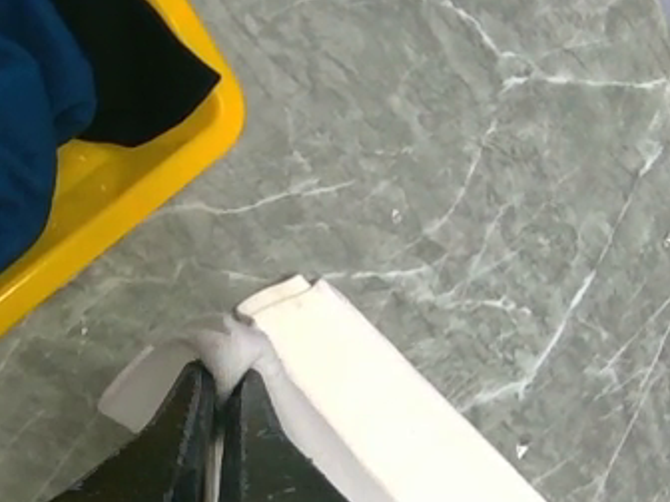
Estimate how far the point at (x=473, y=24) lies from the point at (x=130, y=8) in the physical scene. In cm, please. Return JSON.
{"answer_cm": 23.7}
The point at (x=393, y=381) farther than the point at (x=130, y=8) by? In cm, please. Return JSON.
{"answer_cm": 13.5}
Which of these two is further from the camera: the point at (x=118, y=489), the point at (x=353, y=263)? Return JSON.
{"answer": "point at (x=353, y=263)"}
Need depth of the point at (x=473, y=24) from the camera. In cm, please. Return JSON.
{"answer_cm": 45.3}
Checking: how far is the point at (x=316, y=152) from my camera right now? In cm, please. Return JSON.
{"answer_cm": 39.1}
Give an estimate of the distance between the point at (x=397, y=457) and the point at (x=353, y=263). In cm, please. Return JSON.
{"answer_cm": 10.5}
